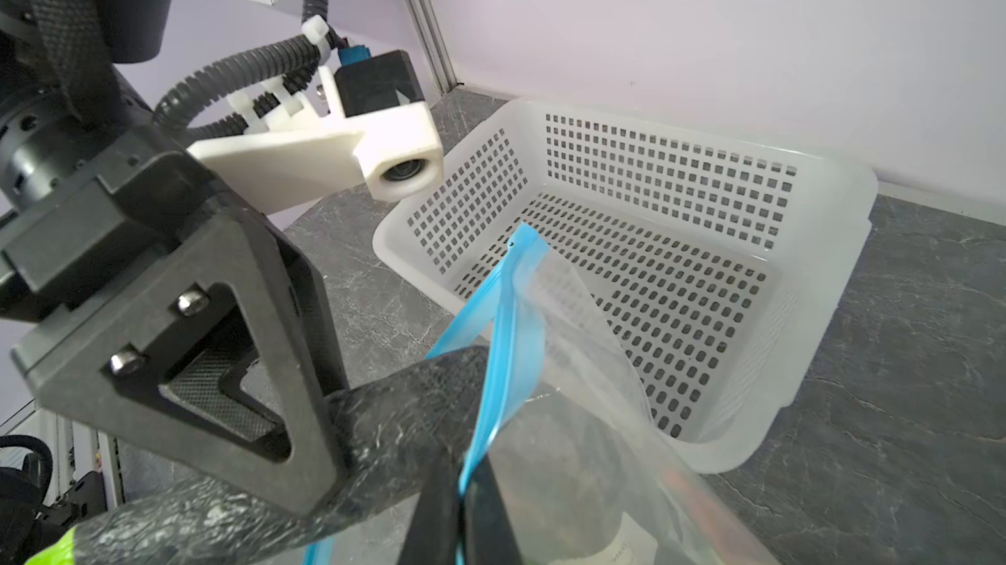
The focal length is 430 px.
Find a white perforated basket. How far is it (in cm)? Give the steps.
Pixel: (700, 229)
Endpoints: (479, 124), (820, 342)
Span in the image = sqrt((820 - 479)^2 + (342 - 124)^2) = 405 px
Real span: about 35.9 cm
Depth = focal length * real span / span in the image = 430 * 35.9 / 405 = 38.1 cm
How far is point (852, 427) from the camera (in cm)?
29.7
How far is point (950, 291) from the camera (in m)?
0.33
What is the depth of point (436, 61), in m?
0.84
